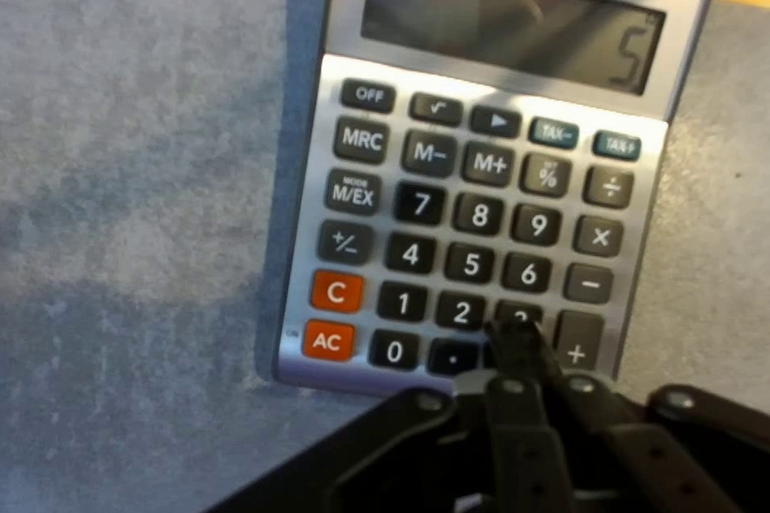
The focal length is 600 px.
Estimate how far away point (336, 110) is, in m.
0.16
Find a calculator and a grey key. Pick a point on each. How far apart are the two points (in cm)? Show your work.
Calculator: at (495, 102), depth ≈ 16.5 cm
Grey key: at (344, 242), depth ≈ 16.7 cm
Offset across the image ≈ 5.7 cm
Depth offset = 16.7 - 16.5 = 0.2 cm
Distance = sqrt(offset across the image^2 + depth offset^2) = sqrt(5.7^2 + 0.2^2) = 5.7 cm
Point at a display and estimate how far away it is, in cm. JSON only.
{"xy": [582, 41], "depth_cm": 16.4}
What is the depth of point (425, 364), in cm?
17.6
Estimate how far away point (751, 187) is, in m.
0.20
